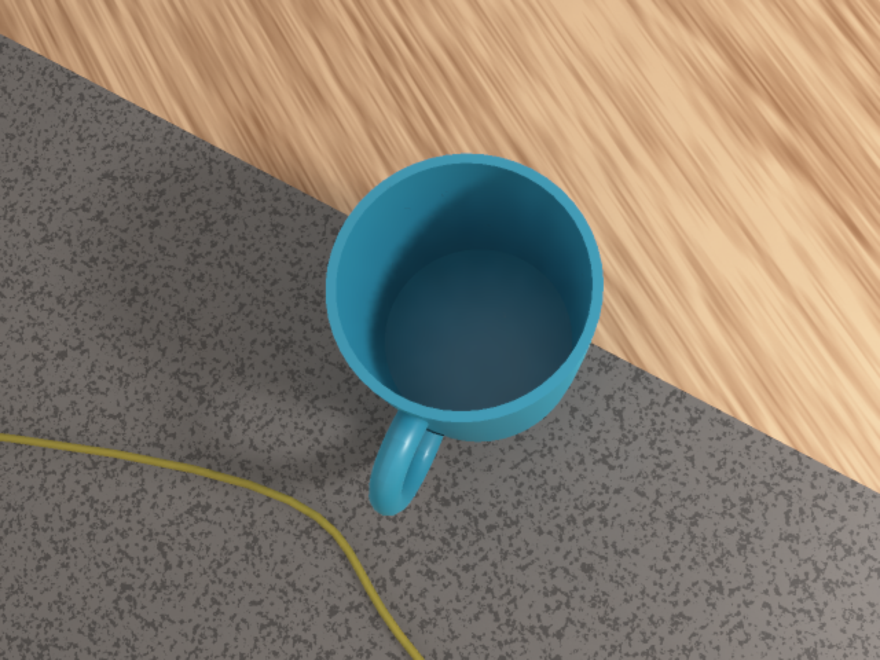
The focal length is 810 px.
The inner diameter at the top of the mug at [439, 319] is 7cm.
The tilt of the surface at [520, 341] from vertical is 90°.
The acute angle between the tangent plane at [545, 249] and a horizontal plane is 89°.
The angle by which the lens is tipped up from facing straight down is 14°.
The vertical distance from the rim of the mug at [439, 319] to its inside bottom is 8cm.
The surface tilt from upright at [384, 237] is 1°.
